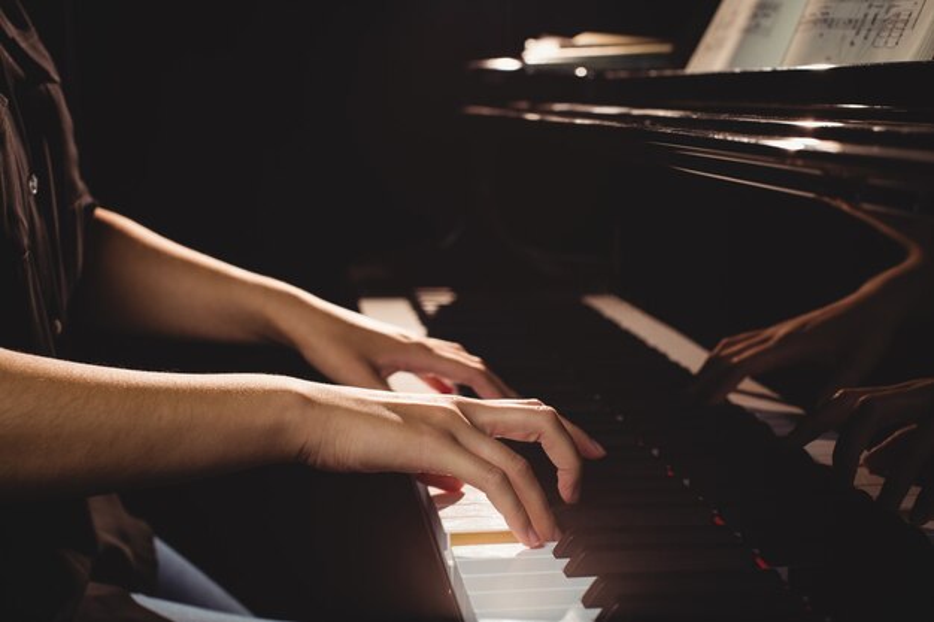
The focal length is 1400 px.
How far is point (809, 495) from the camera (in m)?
0.660
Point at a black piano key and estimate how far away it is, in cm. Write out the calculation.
Pixel: (682, 585)
Edge pixels: (584, 594), (781, 580)
Apparent size = √((781 - 584)² + (594 - 580)²) = 197 px
Actual size ≈ 8.6 cm
Depth = focal length × actual size / apparent size = 1400 × 8.6 / 197 = 61.1 cm
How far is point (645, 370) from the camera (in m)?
0.837
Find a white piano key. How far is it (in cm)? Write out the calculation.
Pixel: (525, 582)
Edge pixels: (464, 582), (594, 579)
Apparent size = √((594 - 464)² + (582 - 579)²) = 130 px
Actual size ≈ 5.8 cm
Depth = focal length × actual size / apparent size = 1400 × 5.8 / 130 = 62.5 cm
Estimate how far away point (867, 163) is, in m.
0.549
